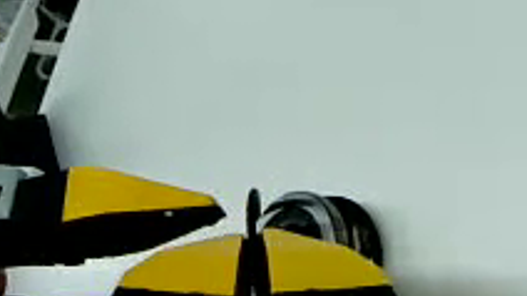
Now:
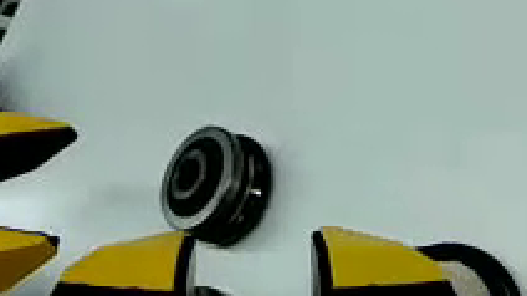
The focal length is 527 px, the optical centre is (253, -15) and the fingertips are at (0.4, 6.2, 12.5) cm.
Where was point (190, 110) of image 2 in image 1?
[264, 156]
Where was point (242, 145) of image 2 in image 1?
[340, 211]
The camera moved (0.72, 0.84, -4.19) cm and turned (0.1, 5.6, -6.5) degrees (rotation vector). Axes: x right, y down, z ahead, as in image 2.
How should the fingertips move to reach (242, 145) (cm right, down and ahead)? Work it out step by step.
Match in image 1: (340, 211)
Lens distortion: too large to triangulate
Depth ≈ 17.7 cm
Right of the camera = (x - centre x) × depth / focal length = (242 - 253) × 17.7 / 527 = -0.4 cm
Down from the camera = (y - centre y) × depth / focal length = (145 - (-15)) × 17.7 / 527 = 5.4 cm
Offset = (right, down, depth) - fingertips = (-0.4, 5.4, 17.7) - (0.4, 6.2, 12.5) = (-0.8, -0.8, 5.2) cm
Between the fingers? no
